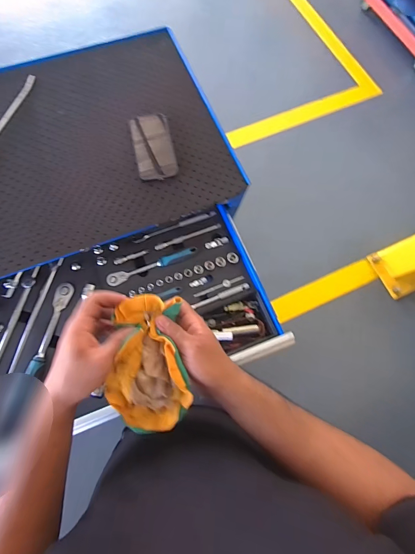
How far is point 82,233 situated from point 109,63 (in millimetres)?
403

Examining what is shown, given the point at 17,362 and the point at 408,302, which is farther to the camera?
the point at 408,302

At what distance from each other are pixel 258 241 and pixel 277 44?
4.616 ft

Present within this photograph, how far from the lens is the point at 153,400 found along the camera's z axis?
403 mm

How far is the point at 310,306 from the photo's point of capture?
178.1cm

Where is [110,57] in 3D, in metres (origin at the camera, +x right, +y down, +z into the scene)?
(-0.217, -0.494, 0.644)

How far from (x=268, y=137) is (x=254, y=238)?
30.84 inches

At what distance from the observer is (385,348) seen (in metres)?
1.80

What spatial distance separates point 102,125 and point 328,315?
1.53 meters

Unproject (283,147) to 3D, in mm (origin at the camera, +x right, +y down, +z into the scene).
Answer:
(511, -905, 2165)

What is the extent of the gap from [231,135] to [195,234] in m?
1.73

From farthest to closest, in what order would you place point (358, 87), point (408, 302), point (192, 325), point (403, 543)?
point (358, 87) > point (408, 302) > point (192, 325) > point (403, 543)

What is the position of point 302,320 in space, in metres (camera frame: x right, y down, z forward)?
(0.494, 0.217, 1.787)

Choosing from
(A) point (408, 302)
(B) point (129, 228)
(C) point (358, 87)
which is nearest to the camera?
(B) point (129, 228)

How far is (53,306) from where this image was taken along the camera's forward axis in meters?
0.59

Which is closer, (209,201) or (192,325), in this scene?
(192,325)

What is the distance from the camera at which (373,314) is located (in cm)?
178.9

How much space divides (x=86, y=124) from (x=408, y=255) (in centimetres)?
153.2

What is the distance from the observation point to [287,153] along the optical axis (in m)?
2.20

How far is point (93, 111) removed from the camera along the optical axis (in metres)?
0.62

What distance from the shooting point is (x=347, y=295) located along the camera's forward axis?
1.78 m

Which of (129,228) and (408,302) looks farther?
(408,302)

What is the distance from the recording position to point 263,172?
7.616 feet
